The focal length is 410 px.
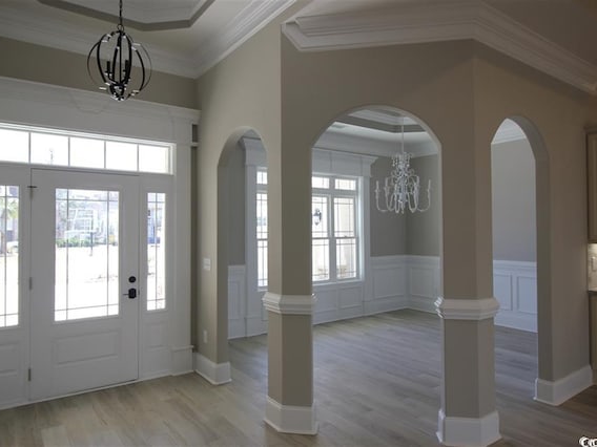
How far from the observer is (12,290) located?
360 centimetres

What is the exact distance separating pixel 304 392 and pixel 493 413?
1.40 metres

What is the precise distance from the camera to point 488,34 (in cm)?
308

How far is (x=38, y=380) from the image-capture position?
3.68 m

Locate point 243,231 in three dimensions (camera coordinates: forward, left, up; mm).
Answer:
(6075, 825, -117)

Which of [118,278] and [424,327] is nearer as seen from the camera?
[118,278]

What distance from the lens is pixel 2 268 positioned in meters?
3.56

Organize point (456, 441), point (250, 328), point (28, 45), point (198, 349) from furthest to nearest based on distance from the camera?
point (250, 328)
point (198, 349)
point (28, 45)
point (456, 441)

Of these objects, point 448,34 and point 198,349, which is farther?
point 198,349

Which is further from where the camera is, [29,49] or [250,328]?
[250,328]

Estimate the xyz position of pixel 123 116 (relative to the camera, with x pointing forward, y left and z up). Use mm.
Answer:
(4095, 1775, 1081)

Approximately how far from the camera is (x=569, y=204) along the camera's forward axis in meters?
3.99

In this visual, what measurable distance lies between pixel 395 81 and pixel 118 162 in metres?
2.82

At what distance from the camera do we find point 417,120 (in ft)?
10.3

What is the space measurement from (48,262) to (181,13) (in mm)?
2622

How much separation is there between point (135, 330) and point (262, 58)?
9.73 ft

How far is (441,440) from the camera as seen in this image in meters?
3.00

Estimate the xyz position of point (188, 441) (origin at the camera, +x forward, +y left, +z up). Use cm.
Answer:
(303, 82, -163)

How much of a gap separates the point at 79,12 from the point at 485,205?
375 centimetres

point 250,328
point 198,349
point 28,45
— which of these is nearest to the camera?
point 28,45

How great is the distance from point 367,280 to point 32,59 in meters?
5.87

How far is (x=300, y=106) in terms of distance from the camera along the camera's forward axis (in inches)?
128

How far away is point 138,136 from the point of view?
4177mm
